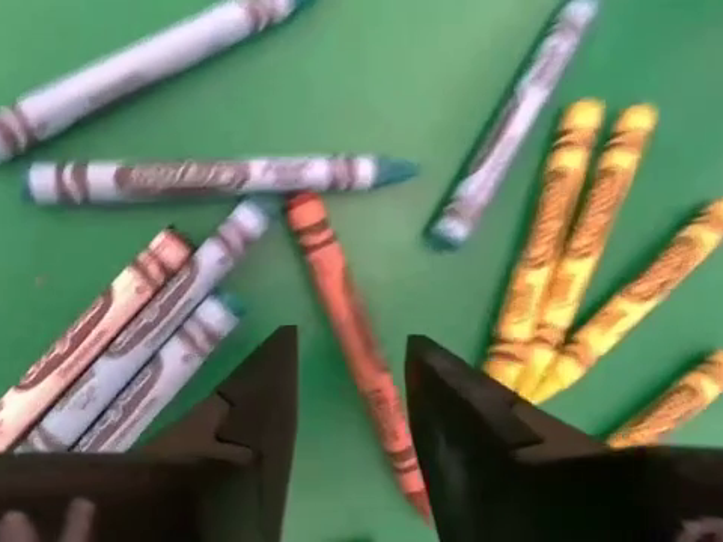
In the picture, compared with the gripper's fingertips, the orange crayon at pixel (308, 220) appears higher.
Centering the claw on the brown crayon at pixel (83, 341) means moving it 2 inches left and 0 inches up.
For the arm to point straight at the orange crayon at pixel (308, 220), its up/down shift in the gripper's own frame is 1 inch up.
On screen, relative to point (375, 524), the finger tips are higher.
